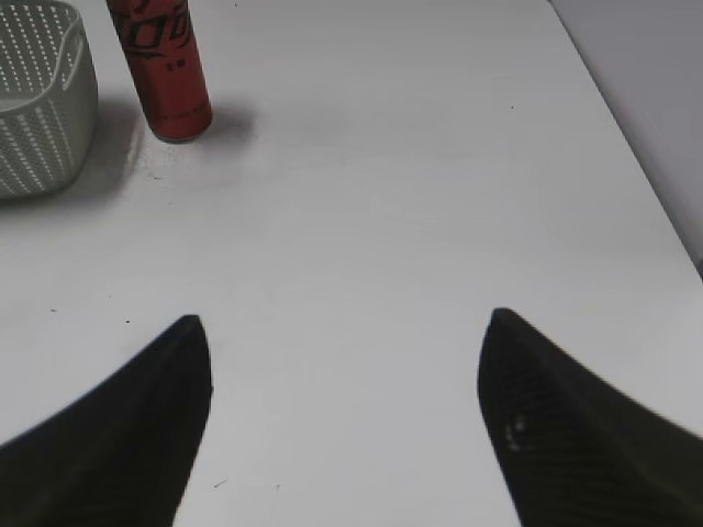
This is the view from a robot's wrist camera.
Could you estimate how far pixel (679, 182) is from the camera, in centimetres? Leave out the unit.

45.2

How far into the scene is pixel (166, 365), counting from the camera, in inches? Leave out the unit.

3.7

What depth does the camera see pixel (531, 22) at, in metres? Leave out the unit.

0.612

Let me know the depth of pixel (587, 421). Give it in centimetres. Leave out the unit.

7.7

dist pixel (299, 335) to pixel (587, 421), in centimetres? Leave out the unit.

30.2

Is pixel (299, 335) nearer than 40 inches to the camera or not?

Yes.

